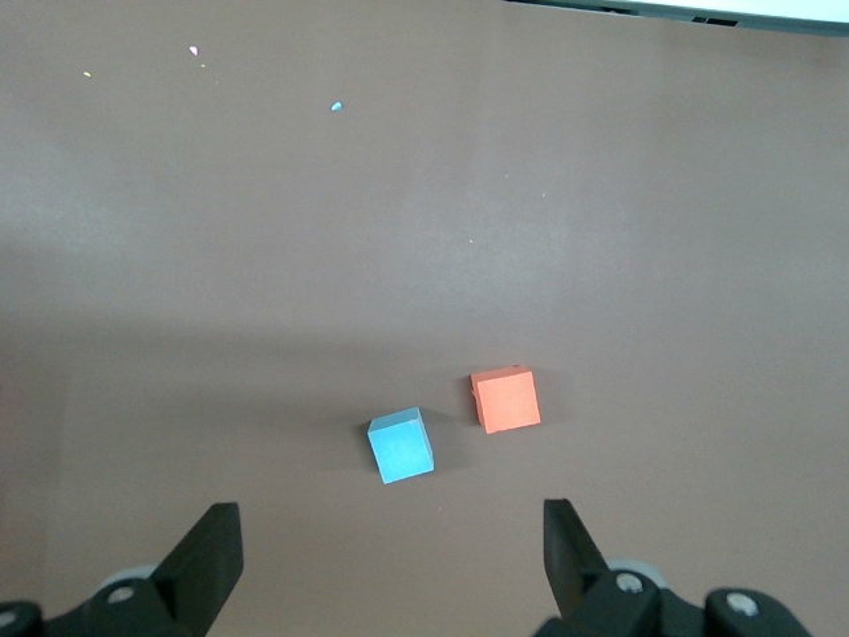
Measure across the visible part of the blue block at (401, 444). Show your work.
Real span ≈ 6.0 cm
Endpoints: (374, 453), (427, 437)
Span in the image = √((427 − 374)² + (453 − 437)²) = 55 px
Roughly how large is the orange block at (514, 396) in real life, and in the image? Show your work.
Real span ≈ 6.6 cm
Endpoints: (476, 404), (535, 392)
Span in the image = √((535 − 476)² + (404 − 392)²) = 60 px
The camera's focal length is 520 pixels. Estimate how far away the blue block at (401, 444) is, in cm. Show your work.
Distance from the camera = focal length × real span / span in the image = 520 × 6.0 / 55 = 56.7 cm
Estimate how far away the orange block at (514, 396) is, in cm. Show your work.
Distance from the camera = focal length × real span / span in the image = 520 × 6.6 / 60 = 57.2 cm
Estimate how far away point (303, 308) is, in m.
0.610
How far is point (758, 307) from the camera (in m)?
0.621
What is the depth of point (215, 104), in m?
0.593
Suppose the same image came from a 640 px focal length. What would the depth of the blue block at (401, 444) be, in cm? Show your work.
Distance from the camera = focal length × real span / span in the image = 640 × 6.0 / 55 = 69.8 cm
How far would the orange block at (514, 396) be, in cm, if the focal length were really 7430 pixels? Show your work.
Distance from the camera = focal length × real span / span in the image = 7430 × 6.6 / 60 = 817.3 cm
